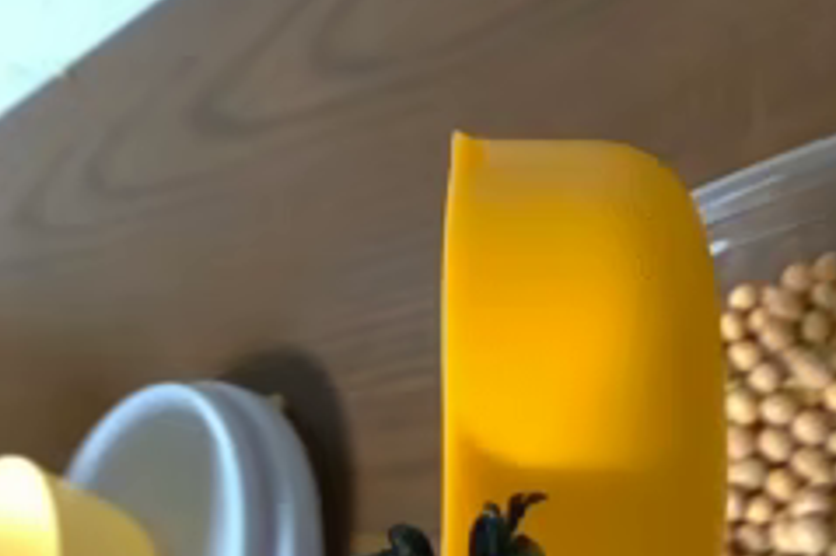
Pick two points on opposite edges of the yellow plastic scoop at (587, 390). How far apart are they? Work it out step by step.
Real span ≈ 3.1 cm
Opposite edges: (447, 388), (723, 392)
Span in pixels = √((723 - 447)² + (392 - 388)²) = 276 px
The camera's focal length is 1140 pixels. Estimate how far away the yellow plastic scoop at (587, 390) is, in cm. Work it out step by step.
Depth = focal length · real span / span in pixels = 1140 · 3.1 / 276 = 12.8 cm
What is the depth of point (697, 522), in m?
0.122
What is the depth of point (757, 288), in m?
0.223
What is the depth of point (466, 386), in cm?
12.1
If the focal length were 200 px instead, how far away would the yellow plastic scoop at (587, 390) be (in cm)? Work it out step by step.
Depth = focal length · real span / span in pixels = 200 · 3.1 / 276 = 2.2 cm
